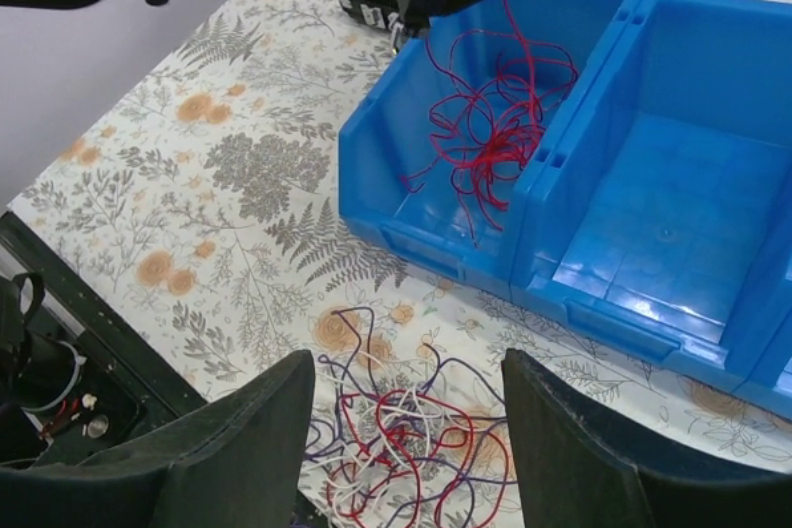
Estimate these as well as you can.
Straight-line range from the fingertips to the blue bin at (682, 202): 14.0 in.
